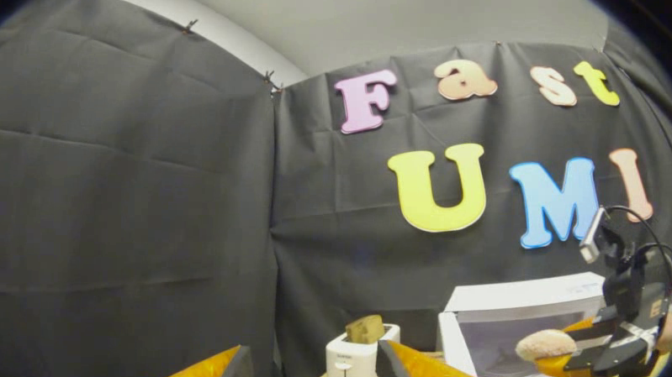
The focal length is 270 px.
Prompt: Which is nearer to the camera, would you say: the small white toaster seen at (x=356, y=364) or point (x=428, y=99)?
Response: small white toaster seen at (x=356, y=364)

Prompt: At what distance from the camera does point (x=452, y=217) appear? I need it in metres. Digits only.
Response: 0.846

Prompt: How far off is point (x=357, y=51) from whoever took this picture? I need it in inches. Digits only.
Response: 103.3

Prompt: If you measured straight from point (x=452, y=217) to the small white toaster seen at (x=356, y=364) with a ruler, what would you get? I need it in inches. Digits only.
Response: 23.9

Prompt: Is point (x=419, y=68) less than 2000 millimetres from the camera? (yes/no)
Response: Yes

